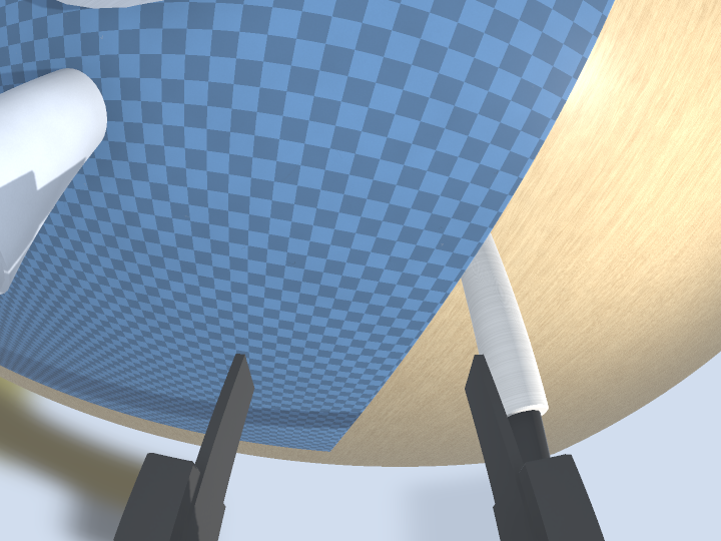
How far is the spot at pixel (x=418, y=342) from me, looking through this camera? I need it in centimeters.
161.0 cm.
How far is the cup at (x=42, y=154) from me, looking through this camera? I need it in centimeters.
9.6 cm.
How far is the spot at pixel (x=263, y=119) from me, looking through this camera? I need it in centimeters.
15.8 cm.
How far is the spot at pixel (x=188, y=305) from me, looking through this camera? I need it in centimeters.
27.0 cm.
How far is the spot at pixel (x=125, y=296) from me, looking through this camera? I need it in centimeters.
26.3 cm.
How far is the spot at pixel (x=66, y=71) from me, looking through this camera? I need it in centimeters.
11.4 cm.
